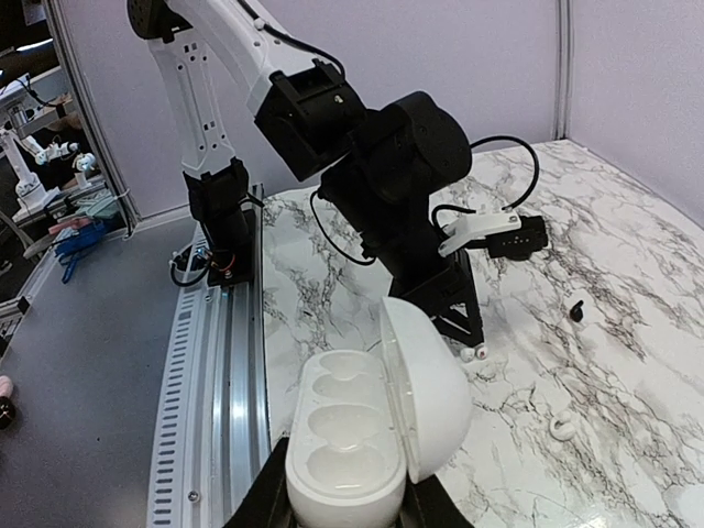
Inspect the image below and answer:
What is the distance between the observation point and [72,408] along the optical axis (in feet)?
1.205

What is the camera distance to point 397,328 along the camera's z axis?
84mm

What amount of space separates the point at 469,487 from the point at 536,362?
0.146 m

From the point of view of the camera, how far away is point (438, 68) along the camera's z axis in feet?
2.275

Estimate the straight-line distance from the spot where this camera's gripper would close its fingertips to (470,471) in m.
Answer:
0.233

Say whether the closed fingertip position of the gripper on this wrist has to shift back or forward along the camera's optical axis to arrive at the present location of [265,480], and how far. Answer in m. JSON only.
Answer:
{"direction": "back", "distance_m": 0.022}

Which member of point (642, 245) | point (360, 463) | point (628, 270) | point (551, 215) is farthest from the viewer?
point (551, 215)

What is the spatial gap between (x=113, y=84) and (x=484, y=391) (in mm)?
771

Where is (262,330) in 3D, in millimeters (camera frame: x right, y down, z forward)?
(-95, 82, 437)

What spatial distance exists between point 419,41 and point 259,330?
0.613 meters

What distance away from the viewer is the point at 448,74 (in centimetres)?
70.4

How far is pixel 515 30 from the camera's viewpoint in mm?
662

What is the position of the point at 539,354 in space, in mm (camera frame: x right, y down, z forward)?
(199, 94, 340)

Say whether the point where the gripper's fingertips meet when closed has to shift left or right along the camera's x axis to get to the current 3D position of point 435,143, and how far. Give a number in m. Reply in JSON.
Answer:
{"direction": "right", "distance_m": 0.059}

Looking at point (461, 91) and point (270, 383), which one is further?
point (461, 91)

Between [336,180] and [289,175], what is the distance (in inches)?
19.82

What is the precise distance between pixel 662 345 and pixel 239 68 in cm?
51.1

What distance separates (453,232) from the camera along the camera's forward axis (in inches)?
12.52

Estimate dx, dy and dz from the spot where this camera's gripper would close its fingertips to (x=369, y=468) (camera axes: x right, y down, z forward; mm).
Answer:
(4, -13, -30)

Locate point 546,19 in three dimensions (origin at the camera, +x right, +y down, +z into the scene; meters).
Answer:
(0.462, -0.549, 0.652)

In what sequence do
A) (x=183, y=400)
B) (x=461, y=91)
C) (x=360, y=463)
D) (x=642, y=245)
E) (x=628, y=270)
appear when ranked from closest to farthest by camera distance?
(x=360, y=463)
(x=183, y=400)
(x=628, y=270)
(x=642, y=245)
(x=461, y=91)

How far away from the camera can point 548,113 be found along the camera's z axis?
2.602 ft

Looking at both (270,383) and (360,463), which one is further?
(270,383)

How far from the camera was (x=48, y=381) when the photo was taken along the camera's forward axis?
1.338 ft

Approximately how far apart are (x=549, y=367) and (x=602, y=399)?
6.4cm

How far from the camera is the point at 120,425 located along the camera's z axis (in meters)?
0.347

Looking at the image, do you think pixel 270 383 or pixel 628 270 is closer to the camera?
pixel 270 383
